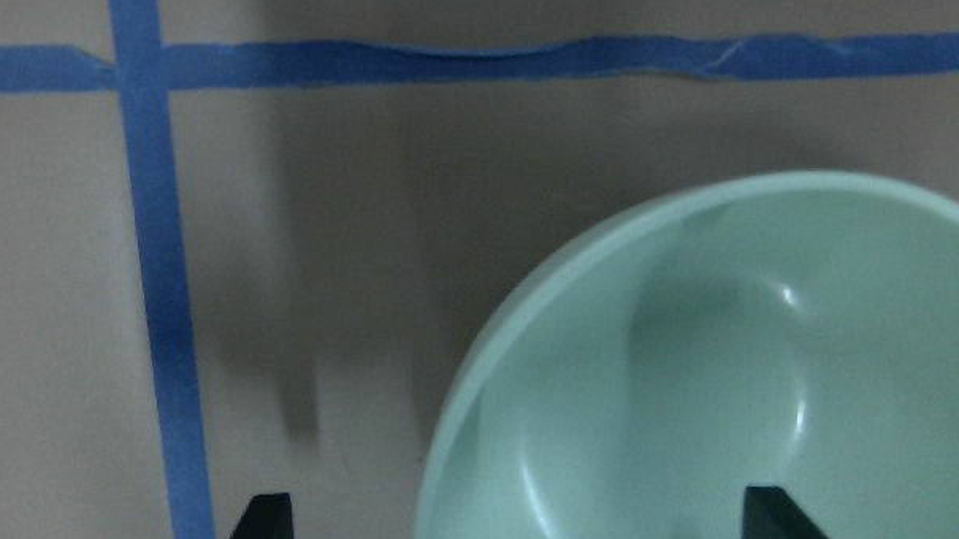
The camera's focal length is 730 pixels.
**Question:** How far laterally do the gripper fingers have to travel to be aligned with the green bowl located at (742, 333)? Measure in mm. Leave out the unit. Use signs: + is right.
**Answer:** 58

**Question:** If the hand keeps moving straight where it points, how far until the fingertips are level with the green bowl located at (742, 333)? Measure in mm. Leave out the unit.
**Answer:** 25

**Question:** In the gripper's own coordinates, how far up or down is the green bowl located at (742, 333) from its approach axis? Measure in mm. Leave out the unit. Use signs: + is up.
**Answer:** 33

